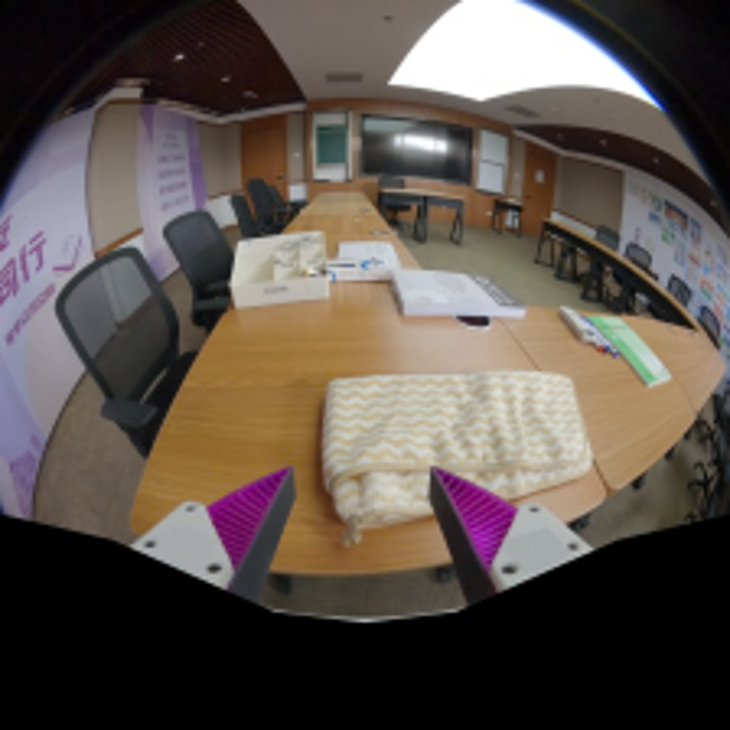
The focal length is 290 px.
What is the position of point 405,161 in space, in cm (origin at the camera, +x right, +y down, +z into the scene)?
(78.7, -395.5, 449.3)

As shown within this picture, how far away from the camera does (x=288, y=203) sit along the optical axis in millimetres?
2679

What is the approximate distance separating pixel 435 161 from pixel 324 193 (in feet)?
11.047

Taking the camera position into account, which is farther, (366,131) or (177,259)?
(366,131)

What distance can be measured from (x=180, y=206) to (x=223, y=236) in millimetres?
2805

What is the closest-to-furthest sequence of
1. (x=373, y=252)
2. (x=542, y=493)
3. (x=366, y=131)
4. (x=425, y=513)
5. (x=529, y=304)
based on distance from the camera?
(x=425, y=513), (x=542, y=493), (x=373, y=252), (x=529, y=304), (x=366, y=131)

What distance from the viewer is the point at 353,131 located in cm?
405.6

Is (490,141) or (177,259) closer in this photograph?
(177,259)

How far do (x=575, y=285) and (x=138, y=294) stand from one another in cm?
454.3

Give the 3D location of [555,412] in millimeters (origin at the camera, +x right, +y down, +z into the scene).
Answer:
(255, 65, 316)

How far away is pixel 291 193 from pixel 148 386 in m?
5.369

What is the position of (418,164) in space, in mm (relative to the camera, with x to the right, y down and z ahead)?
(1051, -3929, 4538)

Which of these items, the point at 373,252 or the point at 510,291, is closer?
the point at 373,252

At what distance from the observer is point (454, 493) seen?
115mm

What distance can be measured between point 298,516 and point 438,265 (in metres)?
3.204

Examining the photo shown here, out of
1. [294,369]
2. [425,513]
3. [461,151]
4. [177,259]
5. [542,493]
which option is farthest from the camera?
[461,151]

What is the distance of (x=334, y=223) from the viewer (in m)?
1.298

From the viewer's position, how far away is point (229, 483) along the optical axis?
0.268 metres

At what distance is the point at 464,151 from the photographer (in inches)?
170.04

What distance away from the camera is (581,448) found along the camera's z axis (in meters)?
0.271

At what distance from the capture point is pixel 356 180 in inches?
187.64

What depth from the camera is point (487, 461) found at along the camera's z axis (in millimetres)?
270

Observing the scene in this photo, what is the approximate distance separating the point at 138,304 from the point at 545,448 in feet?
3.754
